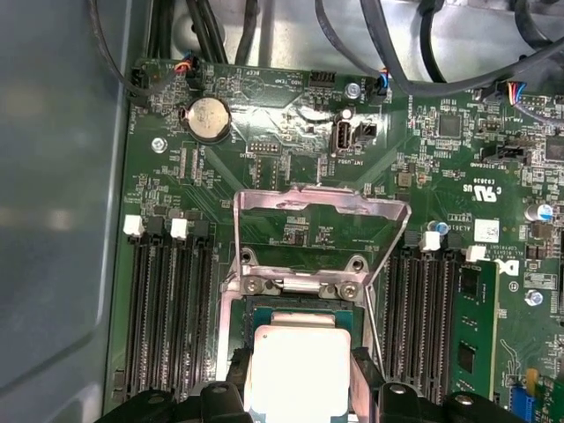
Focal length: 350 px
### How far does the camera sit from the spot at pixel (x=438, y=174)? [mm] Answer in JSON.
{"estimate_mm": 178}

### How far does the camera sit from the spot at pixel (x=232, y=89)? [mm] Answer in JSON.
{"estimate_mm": 175}

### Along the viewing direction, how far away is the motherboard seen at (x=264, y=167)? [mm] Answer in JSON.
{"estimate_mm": 174}

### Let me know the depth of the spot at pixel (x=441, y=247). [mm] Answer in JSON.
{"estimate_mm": 163}

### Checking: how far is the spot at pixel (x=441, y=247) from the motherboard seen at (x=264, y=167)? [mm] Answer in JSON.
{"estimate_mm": 92}

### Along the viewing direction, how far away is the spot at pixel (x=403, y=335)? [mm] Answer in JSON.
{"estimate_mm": 172}

